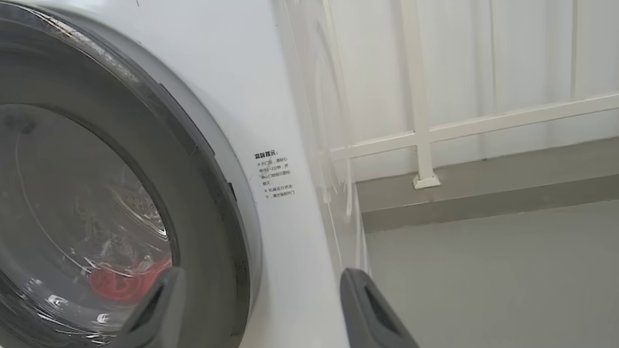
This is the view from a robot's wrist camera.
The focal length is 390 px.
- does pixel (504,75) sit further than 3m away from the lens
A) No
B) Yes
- A
